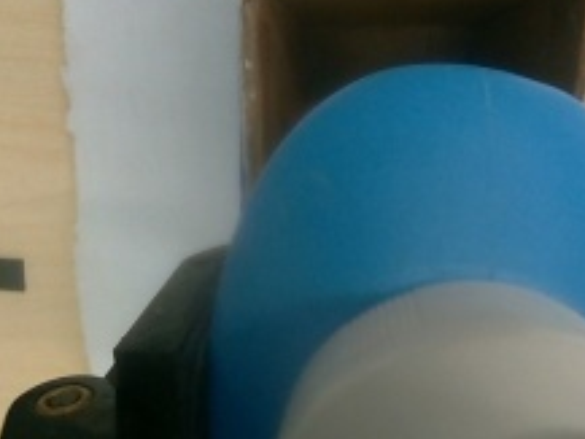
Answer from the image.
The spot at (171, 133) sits three hundred forty-seven millimetres from the camera.
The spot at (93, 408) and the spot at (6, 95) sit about three hundred thirty-five millimetres from each other.
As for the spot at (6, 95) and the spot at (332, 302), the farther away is the spot at (6, 95).
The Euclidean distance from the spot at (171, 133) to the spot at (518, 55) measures one hundred ninety-nine millimetres.
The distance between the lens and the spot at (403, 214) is eighty millimetres.
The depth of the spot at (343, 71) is three hundred twenty-seven millimetres.
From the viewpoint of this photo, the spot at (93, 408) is seventy-nine millimetres away.
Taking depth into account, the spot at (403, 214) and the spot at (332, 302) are sixteen millimetres apart.
